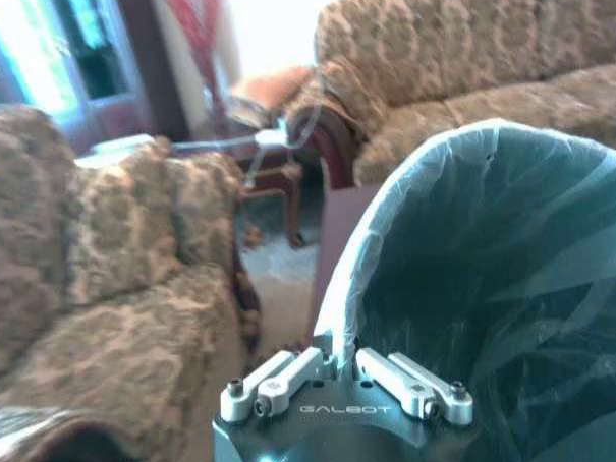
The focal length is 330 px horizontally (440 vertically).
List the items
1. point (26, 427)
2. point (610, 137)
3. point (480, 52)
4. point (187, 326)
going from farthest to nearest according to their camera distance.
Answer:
point (480, 52)
point (610, 137)
point (187, 326)
point (26, 427)

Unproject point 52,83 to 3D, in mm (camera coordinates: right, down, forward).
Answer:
(-1747, -754, 2291)

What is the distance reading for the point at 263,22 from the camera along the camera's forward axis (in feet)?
7.59

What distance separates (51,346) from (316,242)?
4.157 feet

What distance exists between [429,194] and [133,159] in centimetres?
119.5

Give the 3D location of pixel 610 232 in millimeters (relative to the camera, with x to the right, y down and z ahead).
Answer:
(197, 1, 206)

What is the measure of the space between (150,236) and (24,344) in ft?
1.49

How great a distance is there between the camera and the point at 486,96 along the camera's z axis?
1796mm

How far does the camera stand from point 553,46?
5.839ft

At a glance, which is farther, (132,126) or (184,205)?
(132,126)

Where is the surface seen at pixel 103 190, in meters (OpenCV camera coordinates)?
(-0.718, -0.106, 1.172)

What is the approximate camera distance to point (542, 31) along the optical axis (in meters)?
1.79

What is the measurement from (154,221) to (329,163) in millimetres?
838

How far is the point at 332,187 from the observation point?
1676 millimetres

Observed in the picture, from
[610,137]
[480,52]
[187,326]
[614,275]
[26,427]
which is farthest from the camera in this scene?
[480,52]

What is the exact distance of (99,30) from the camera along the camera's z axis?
2158mm

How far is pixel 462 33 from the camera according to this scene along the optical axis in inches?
73.41

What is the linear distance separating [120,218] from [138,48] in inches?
55.76

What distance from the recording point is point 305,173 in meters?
1.74

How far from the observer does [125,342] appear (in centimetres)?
96.8

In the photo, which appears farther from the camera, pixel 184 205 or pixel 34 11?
pixel 34 11

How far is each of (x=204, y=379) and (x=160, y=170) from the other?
0.59 meters

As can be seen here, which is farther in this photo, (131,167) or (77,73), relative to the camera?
(77,73)
